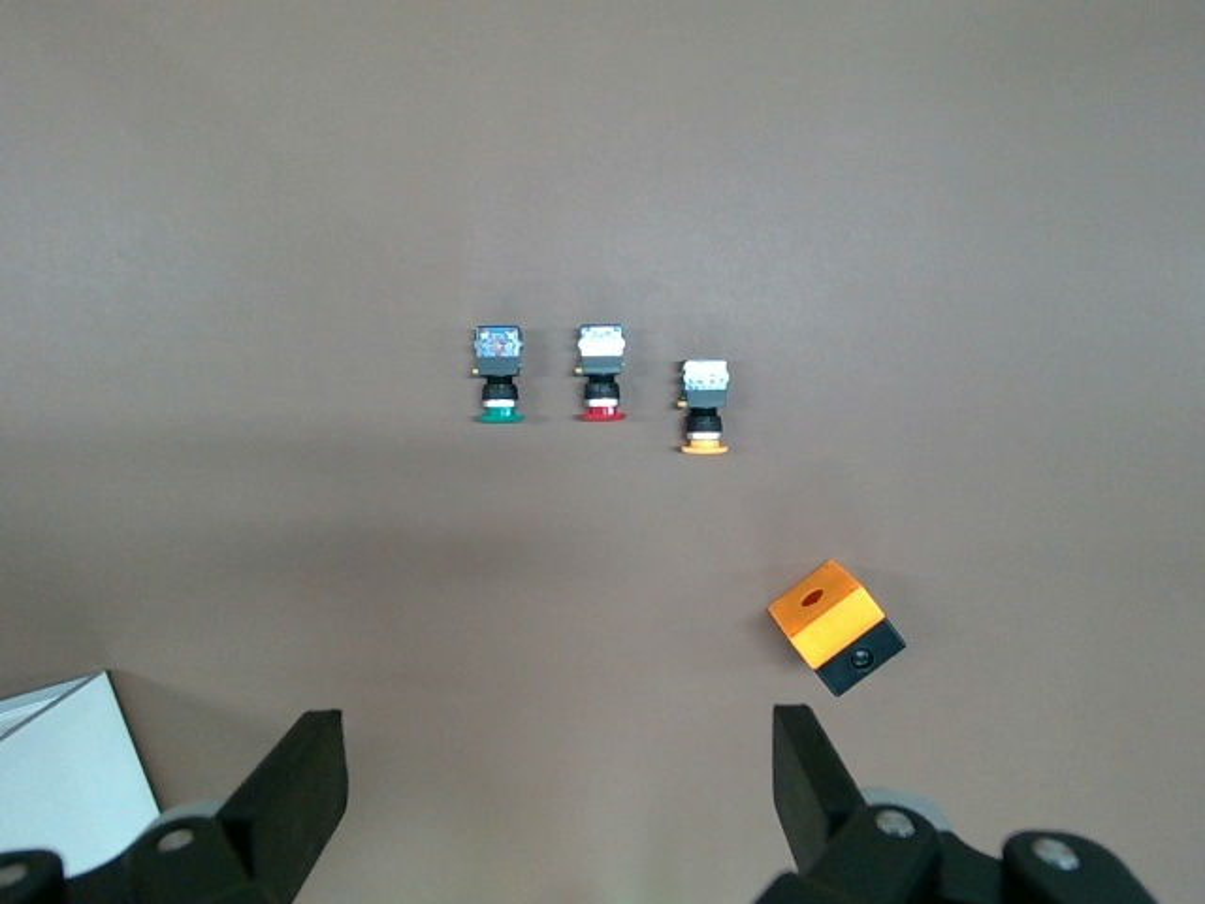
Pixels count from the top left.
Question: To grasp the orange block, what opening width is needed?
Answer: around 7.1 centimeters

